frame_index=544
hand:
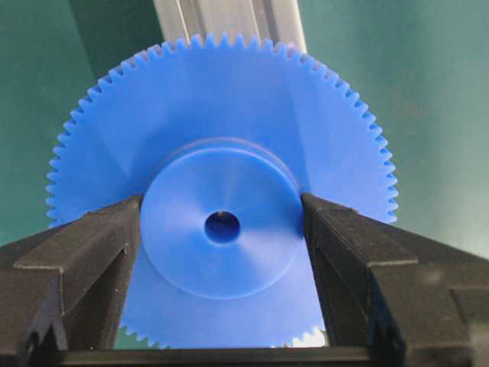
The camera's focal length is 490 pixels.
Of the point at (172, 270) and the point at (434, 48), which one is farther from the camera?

the point at (434, 48)

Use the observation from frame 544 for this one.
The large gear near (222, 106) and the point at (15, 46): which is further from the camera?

the point at (15, 46)

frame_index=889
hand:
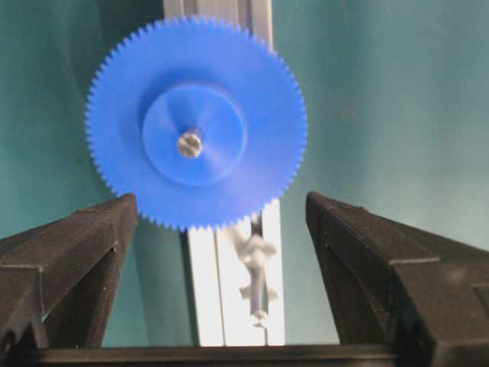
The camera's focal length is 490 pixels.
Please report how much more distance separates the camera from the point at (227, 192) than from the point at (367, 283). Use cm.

16.0 centimetres

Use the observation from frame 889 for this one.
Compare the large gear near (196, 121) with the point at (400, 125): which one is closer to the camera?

the large gear near (196, 121)

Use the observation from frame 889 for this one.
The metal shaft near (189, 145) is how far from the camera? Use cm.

23.5 centimetres

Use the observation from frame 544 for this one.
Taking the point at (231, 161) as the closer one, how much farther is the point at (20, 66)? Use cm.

8.2 centimetres

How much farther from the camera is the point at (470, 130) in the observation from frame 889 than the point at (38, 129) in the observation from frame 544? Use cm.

6.2 centimetres

